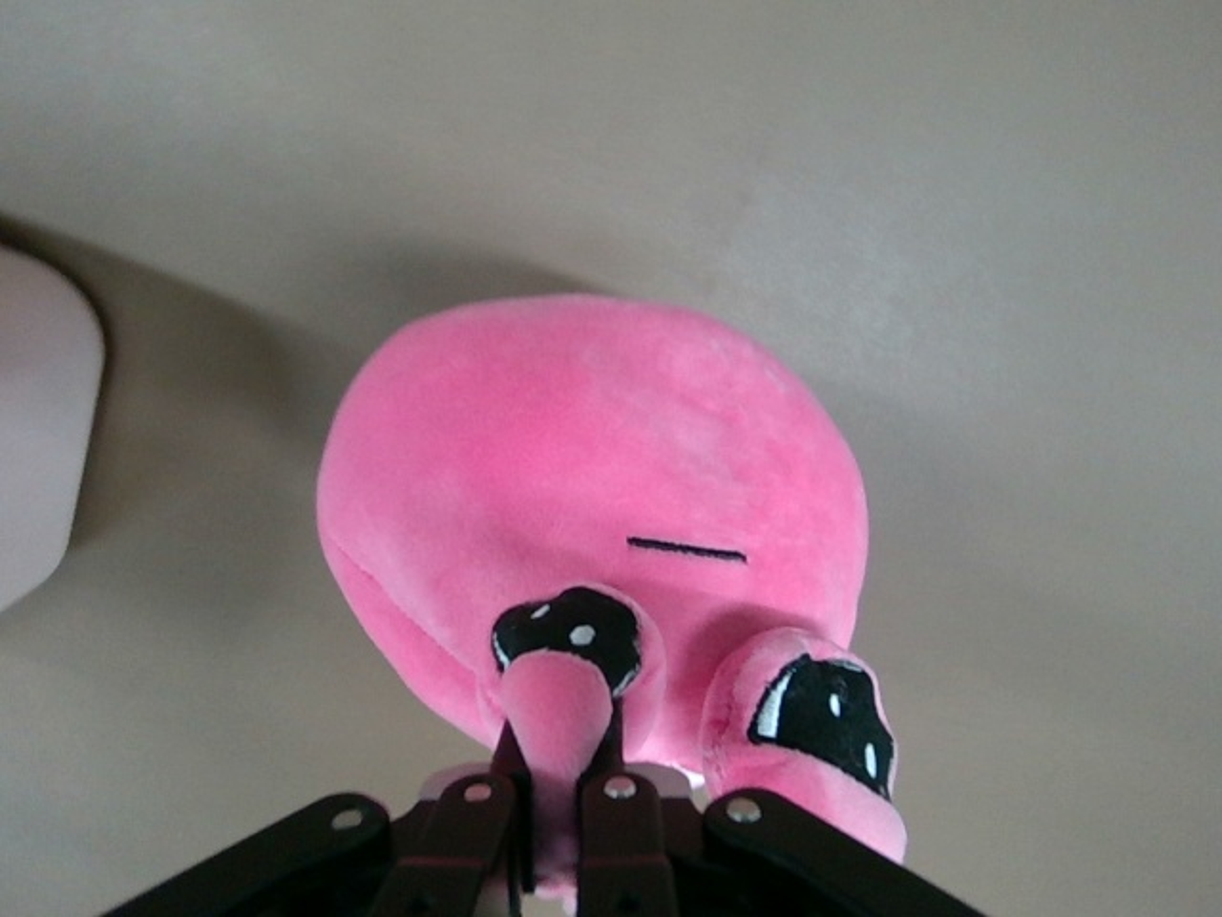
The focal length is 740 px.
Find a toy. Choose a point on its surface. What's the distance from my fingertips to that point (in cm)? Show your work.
Where the fingertips would meet: pixel (567, 730), depth ≈ 16.4 cm
Toy: pixel (545, 459), depth ≈ 19.6 cm
Ahead = object depth - fingertip depth = 19.6 - 16.4 = 3.2 cm
Right of the fingertips ≈ -0.8 cm
Down from the fingertips ≈ -6.0 cm
Total distance = sqrt(ahead^2 + right^2 + down^2) = sqrt(3.2^2 + (-0.8)^2 + (-6.0)^2) = 6.8 cm
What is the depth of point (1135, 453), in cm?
40.3
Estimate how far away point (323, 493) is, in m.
0.218
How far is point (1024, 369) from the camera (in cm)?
39.2
